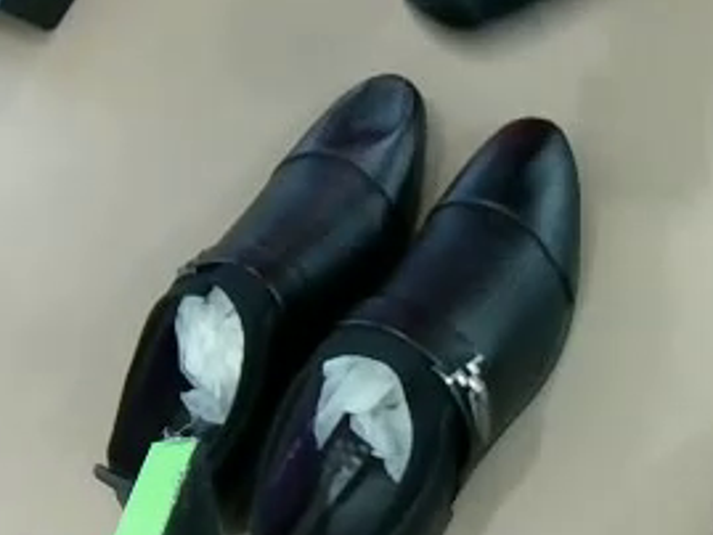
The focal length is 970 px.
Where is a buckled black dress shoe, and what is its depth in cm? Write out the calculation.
Location: (459, 340)
Endpoints: (347, 318), (507, 422)
Span in pixels = sqrt((507 - 347)**2 + (422 - 318)**2) = 191 px
Actual span ~ 8.8 cm
Distance from the camera = focal length * actual span / span in pixels = 970 * 8.8 / 191 = 44.7 cm
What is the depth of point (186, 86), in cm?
61.2
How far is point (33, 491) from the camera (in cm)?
51.2
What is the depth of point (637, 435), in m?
0.454
